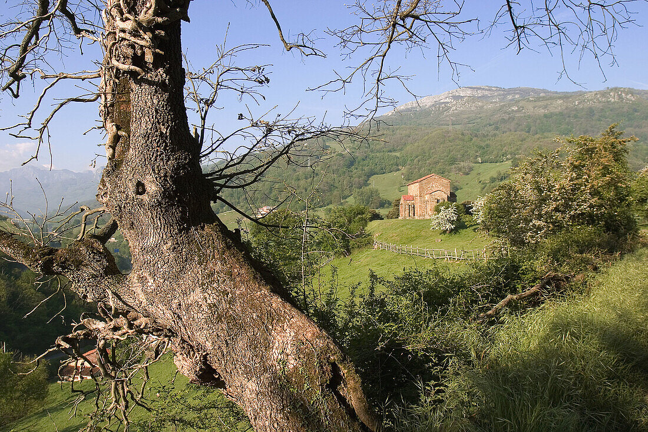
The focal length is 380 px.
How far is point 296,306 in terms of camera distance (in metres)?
2.85

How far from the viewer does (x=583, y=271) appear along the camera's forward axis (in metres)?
8.45

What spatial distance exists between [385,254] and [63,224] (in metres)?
29.4

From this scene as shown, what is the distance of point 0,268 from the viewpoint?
38.6 m

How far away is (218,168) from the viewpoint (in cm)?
368

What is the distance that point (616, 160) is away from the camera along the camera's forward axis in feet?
51.4

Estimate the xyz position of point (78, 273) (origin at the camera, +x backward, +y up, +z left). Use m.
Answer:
(-2.96, -0.45, 1.93)

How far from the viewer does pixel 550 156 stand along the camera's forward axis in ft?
57.2

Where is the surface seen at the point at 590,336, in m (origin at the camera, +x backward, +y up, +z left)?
(-4.59, -1.46, -3.24)

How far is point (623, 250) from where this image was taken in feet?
36.7

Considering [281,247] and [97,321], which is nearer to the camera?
[97,321]

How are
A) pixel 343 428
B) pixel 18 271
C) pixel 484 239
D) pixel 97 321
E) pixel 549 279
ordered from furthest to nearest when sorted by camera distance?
1. pixel 18 271
2. pixel 484 239
3. pixel 549 279
4. pixel 97 321
5. pixel 343 428

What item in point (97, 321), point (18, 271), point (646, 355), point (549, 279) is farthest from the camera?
point (18, 271)

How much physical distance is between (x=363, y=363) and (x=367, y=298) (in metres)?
1.58

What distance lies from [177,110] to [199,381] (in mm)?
1997

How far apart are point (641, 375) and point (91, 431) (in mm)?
5373

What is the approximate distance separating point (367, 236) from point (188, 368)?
203 cm

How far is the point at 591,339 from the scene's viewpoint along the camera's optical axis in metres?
4.50

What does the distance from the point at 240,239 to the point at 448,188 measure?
49.8 m

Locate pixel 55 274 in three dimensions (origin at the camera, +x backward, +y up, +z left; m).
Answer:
(-2.98, -0.46, 2.12)

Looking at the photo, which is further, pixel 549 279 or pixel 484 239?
pixel 484 239

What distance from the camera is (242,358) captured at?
2549mm
